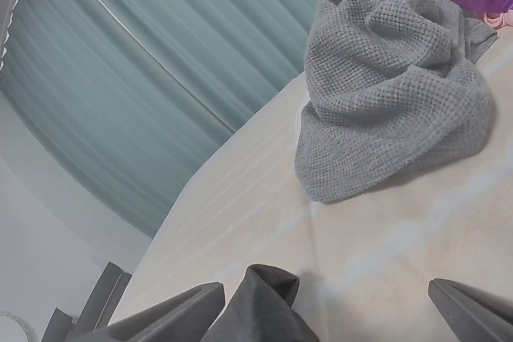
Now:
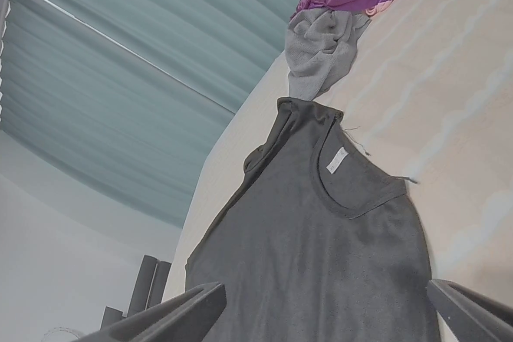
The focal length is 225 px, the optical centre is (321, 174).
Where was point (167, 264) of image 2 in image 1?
[128, 277]
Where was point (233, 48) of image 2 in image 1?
[247, 57]
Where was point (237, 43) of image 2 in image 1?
[252, 52]
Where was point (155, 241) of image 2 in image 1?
[123, 249]
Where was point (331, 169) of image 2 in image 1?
out of view
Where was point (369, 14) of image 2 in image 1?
[490, 25]
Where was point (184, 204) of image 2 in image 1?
[162, 217]
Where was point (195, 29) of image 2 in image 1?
[208, 26]
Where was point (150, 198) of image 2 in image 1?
[127, 201]
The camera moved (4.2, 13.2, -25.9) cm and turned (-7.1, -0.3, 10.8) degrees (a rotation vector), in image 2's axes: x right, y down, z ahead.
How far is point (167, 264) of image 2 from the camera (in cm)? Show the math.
Match in image 1: (128, 277)
Lens distortion: too large to triangulate
Depth by eye ≈ 195.8 cm
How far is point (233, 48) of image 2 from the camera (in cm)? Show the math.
Match in image 1: (247, 57)
Lens distortion: too large to triangulate
Depth by eye ≈ 138.6 cm
